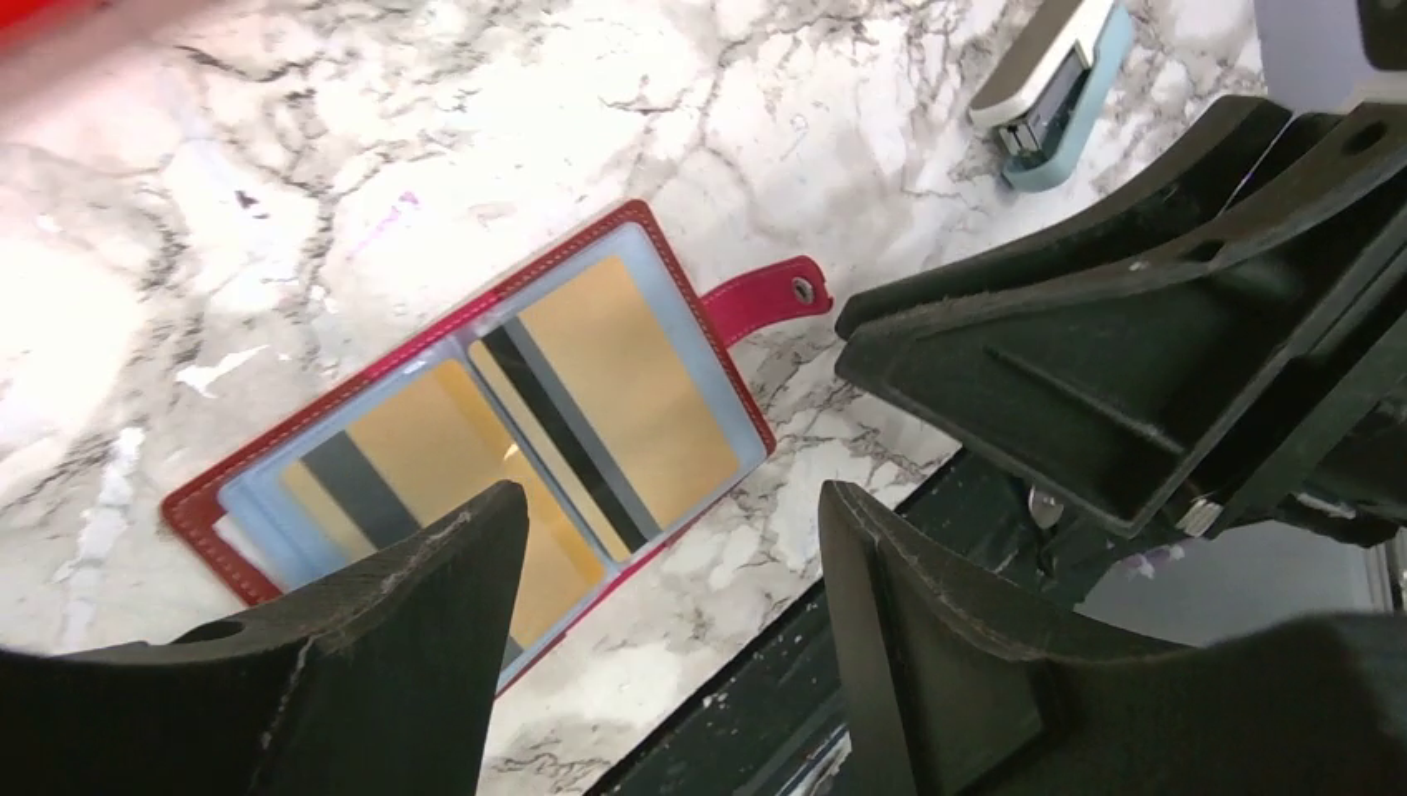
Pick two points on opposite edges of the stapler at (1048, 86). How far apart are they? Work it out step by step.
Physical size ~ 5.3 cm
Edges: (999, 64), (1100, 110)
Apparent size = sqrt((1100 - 999)**2 + (110 - 64)**2) = 111 px
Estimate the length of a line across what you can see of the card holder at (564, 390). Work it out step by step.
Physical size ~ 10.1 cm
Edges: (441, 317), (617, 585)
Apparent size = sqrt((617 - 441)**2 + (585 - 317)**2) = 321 px
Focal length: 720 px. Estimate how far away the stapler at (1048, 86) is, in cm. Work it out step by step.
Distance = focal length * physical size / apparent size = 720 * 5.3 / 111 = 34.4 cm
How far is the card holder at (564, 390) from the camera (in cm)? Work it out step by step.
Distance = focal length * physical size / apparent size = 720 * 10.1 / 321 = 22.7 cm
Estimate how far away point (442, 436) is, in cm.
20.2
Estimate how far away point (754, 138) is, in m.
0.263
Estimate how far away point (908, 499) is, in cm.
32.7
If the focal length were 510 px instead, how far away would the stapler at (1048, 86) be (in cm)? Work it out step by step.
Distance = focal length * physical size / apparent size = 510 * 5.3 / 111 = 24.4 cm
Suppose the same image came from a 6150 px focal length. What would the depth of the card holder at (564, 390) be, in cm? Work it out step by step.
Distance = focal length * physical size / apparent size = 6150 * 10.1 / 321 = 193.5 cm
